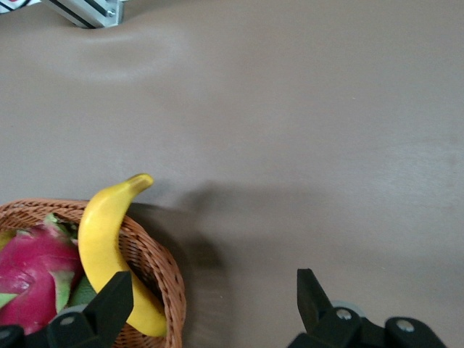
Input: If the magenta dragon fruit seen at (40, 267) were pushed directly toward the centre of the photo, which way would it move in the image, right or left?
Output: Right.
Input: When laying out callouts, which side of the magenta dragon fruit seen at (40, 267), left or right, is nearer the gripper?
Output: Right.
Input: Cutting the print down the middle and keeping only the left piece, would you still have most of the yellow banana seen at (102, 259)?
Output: Yes.
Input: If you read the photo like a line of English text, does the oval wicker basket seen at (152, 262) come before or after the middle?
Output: Before.
